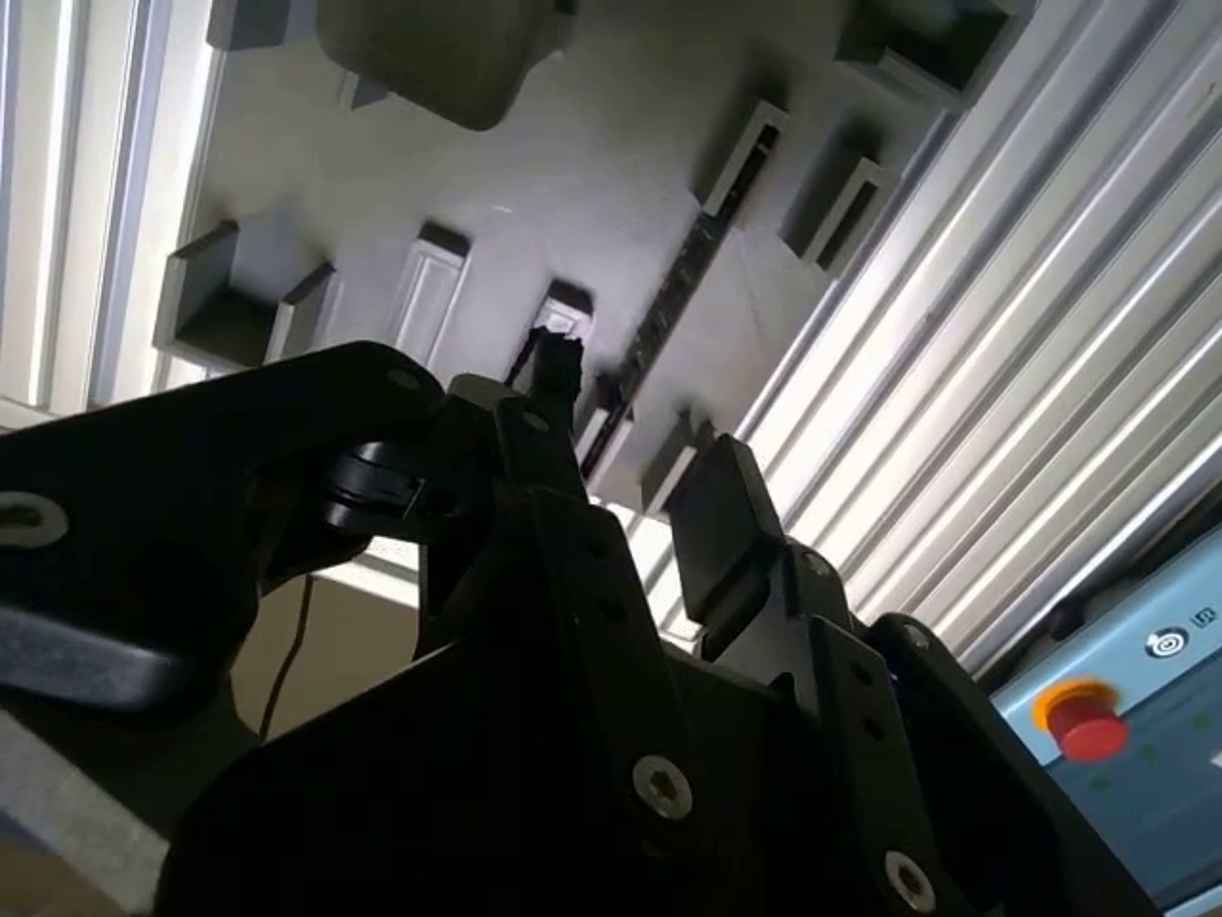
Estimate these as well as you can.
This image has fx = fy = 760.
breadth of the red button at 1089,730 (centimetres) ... 2.6
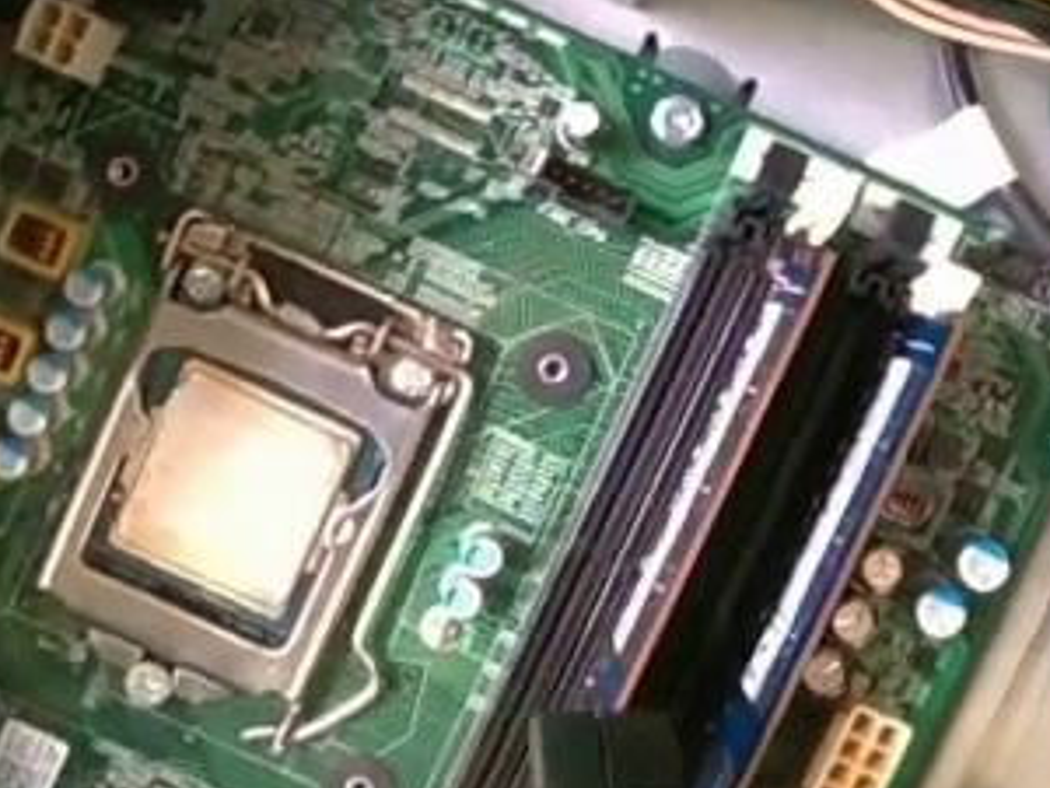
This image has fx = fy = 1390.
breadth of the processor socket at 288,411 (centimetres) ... 5.1
